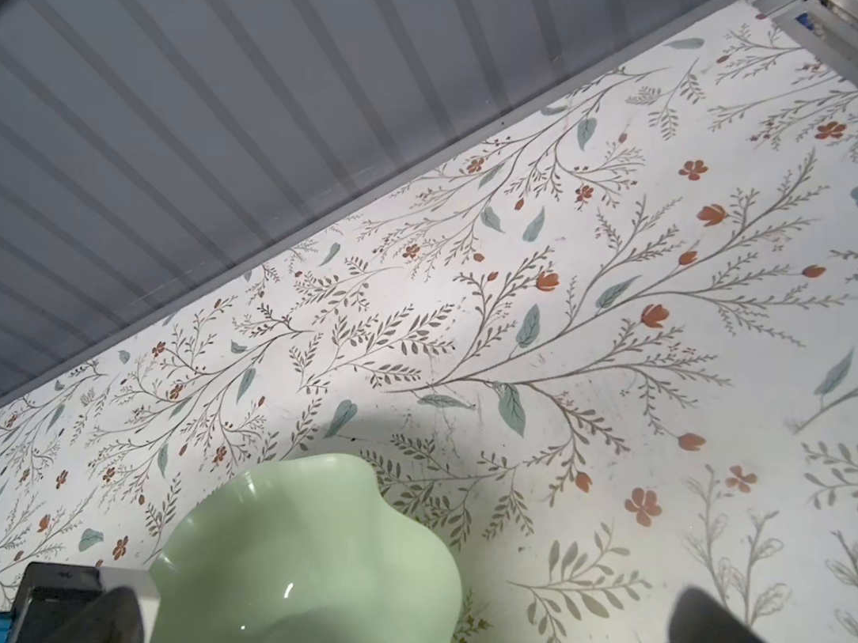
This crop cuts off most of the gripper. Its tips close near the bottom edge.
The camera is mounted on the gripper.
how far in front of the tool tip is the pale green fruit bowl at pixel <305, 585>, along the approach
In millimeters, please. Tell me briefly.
Something like 159mm.
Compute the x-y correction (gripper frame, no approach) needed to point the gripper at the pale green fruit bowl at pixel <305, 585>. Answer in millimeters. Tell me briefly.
The gripper should go 60mm to the left and 196mm down.
